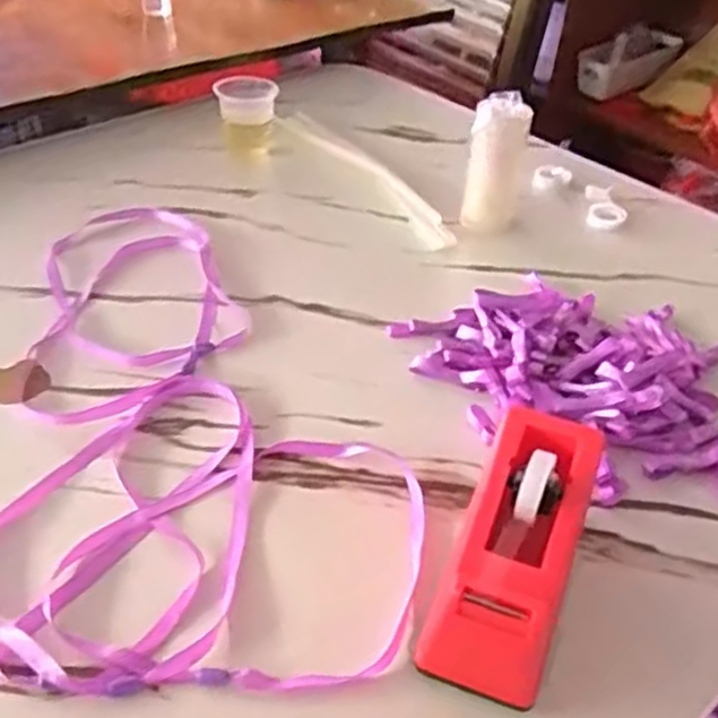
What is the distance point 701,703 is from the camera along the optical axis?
1.273 ft

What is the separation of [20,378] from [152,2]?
663 millimetres

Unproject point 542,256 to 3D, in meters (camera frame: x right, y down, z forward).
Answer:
(0.176, -0.097, 0.771)

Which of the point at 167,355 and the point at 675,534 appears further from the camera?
the point at 167,355

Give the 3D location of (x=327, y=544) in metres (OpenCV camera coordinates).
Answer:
(-0.019, 0.109, 0.452)

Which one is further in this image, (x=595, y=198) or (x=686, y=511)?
(x=595, y=198)

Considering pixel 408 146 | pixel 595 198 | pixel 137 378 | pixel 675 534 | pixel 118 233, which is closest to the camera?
pixel 675 534

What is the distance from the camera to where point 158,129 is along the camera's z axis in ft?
2.94

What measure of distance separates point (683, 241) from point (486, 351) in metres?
0.33

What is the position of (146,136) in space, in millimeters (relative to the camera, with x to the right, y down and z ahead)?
(-232, -241, 885)

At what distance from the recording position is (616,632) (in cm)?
41.9

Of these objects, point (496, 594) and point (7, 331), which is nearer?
point (496, 594)

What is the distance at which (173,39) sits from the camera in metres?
1.07

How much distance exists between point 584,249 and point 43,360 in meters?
0.52

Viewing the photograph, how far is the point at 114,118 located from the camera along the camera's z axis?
90.3cm

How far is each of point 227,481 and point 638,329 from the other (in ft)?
1.19

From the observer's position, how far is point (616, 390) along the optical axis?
0.54 meters

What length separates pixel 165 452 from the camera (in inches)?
19.77

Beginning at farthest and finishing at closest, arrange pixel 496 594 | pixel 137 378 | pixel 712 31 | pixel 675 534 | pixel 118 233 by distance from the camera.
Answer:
pixel 712 31
pixel 118 233
pixel 137 378
pixel 675 534
pixel 496 594

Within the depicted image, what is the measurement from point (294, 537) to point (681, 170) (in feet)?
4.95

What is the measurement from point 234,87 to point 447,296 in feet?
1.12

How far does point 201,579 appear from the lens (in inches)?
16.59

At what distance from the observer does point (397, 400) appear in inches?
21.77
